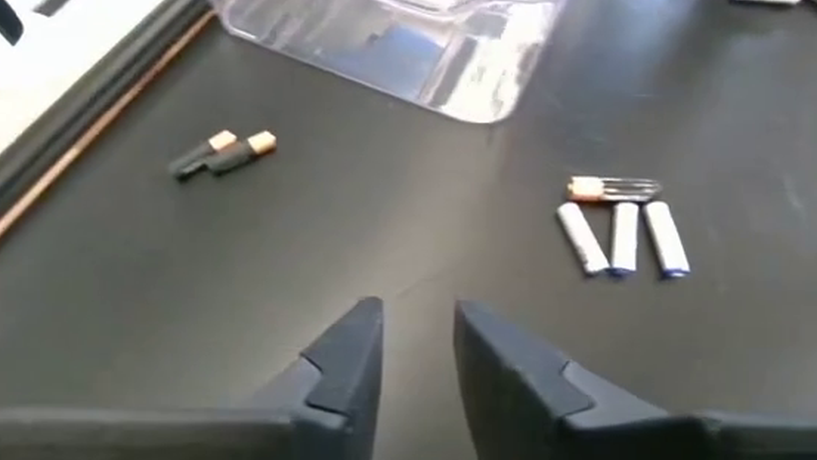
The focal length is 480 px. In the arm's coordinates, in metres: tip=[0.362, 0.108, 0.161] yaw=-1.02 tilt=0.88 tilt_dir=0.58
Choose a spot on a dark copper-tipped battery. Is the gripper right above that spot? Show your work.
Dark copper-tipped battery: at (244, 151)
Where the gripper would land: (409, 430)
Gap right in the image: about -0.101 m
Gap up in the image: about 0.165 m
Image right, in the arm's axes = (cos(yaw), sin(yaw)) = (cos(-1.02), sin(-1.02)) = (0.523, -0.852)
Image up, in the arm's axes = (-sin(yaw), cos(yaw)) = (0.852, 0.523)
Move = gap right * image right + gap up * image up = -0.101 * (0.523, -0.852) + 0.165 * (0.852, 0.523) = (0.088, 0.172) m
New position = tip + move = (0.362, 0.108) + (0.088, 0.172) = (0.450, 0.280) m
Length of the move = sqrt(0.088^2 + 0.172^2) = 0.193 m
Lined up (within 0.02 m)? 0.193 >= 0.02, so no
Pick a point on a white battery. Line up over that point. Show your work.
White battery: at (575, 225)
Where the gripper would land: (409, 430)
Gap right in the image: about 0.100 m
Gap up in the image: about 0.109 m
Image right, in the arm's axes = (cos(yaw), sin(yaw)) = (cos(-1.02), sin(-1.02)) = (0.523, -0.852)
Image up, in the arm's axes = (-sin(yaw), cos(yaw)) = (0.852, 0.523)
Move = gap right * image right + gap up * image up = 0.100 * (0.523, -0.852) + 0.109 * (0.852, 0.523) = (0.145, -0.028) m
New position = tip + move = (0.362, 0.108) + (0.145, -0.028) = (0.507, 0.080) m
Length of the move = sqrt(0.145^2 + (-0.028)^2) = 0.148 m
Lined up before moving (within 0.02 m)? 0.148 >= 0.02, so no
